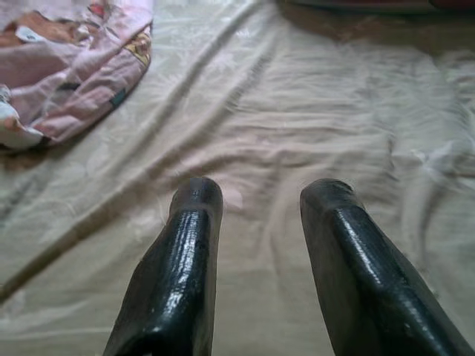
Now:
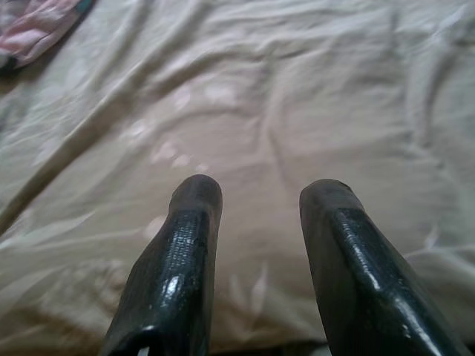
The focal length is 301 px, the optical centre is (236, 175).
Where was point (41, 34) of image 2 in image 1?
[75, 120]
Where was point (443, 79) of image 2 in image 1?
[436, 206]
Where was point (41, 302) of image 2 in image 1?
out of view
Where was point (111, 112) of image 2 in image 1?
[124, 199]
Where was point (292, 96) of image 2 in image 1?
[295, 205]
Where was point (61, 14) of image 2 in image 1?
[96, 105]
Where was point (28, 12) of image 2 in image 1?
[69, 102]
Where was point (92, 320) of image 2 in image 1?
out of view
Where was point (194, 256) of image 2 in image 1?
on the gripper
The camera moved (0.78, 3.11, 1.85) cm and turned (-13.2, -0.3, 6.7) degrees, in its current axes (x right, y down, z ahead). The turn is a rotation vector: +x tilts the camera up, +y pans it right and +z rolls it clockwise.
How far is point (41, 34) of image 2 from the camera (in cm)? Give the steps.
In image 1: (75, 120)
Lens distortion: small
With the camera's turn undone = (75, 120) rotated by (13.2, 0.3, -6.7) degrees = (57, 65)
Shift in y = 65 − 34 = 31 px
Pixels from centre = 65 − 175 = -110 px
Depth = (focal length × move down − pixels from centre × move ahead) / shift = (301 × 3.11 − (-110) × 1.85) / 31 = (936.11 − (-203.5)) / 31 = 1139.61 / 31 = 36.8 cm
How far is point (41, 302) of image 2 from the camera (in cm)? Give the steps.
In image 1: out of view, so can't triangulate
Depth ≈ 25.4 cm
